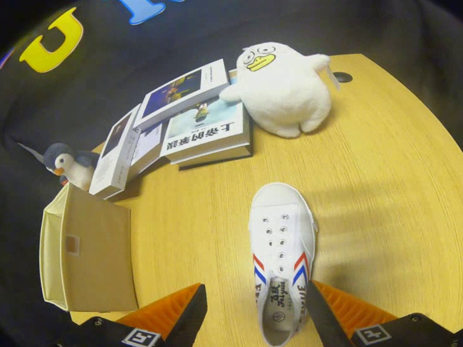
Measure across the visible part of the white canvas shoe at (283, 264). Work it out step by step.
Actual span ≈ 7.4 cm
Endpoints: (253, 267), (314, 261)
Apparent span = √((314 − 253)² + (267 − 261)²) = 61 px
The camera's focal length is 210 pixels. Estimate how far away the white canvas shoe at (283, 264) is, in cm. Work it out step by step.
Depth = focal length × actual span ÷ apparent span = 210 × 7.4 ÷ 61 = 25.5 cm
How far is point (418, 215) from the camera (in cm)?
24.5
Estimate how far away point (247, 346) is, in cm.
25.8
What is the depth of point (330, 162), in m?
0.317
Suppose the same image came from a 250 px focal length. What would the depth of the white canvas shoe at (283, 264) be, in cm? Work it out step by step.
Depth = focal length × actual span ÷ apparent span = 250 × 7.4 ÷ 61 = 30.3 cm
